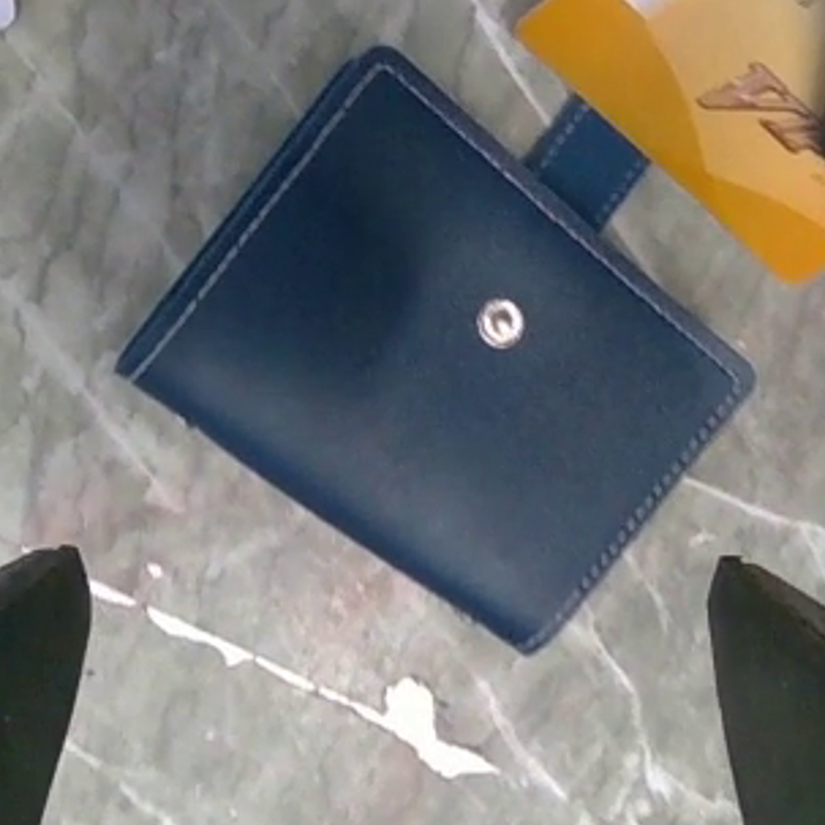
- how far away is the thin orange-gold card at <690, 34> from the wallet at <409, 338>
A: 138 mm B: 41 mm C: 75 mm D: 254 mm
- C
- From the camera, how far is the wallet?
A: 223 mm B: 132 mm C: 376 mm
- A
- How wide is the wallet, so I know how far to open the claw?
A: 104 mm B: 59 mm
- A
